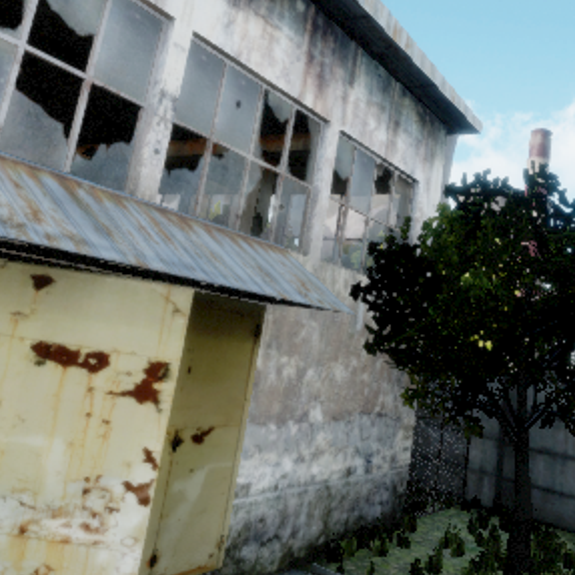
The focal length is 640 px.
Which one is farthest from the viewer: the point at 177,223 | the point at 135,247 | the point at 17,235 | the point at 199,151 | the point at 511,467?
the point at 511,467

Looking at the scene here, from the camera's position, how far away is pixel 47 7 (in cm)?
1369

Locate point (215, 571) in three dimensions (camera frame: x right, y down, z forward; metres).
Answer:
(-1.02, 4.13, 10.50)

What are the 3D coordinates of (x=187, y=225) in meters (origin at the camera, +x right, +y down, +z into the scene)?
(-1.33, -0.91, 8.78)

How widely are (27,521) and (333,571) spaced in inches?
280

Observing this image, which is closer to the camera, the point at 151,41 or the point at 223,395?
the point at 223,395

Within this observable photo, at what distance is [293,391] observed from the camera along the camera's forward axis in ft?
38.6

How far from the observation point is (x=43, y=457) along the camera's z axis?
621cm

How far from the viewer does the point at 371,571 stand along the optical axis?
12336mm

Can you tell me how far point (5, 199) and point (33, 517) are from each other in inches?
111

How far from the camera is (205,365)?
9.88 metres

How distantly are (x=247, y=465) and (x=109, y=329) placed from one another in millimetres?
5365

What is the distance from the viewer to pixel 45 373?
6.26 metres

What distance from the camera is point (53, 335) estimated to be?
628 centimetres

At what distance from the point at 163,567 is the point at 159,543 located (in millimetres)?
366

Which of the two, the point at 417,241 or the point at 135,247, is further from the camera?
the point at 417,241

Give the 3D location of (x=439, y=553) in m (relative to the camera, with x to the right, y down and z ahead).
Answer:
(2.96, 4.93, 12.93)

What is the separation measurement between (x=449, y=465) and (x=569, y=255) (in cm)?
949

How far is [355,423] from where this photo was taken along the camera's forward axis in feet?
44.7

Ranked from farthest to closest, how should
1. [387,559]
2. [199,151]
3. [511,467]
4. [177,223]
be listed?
[511,467]
[199,151]
[387,559]
[177,223]

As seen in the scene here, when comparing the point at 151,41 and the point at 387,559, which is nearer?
the point at 387,559

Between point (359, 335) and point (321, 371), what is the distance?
1460mm

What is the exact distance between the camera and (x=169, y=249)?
754 cm
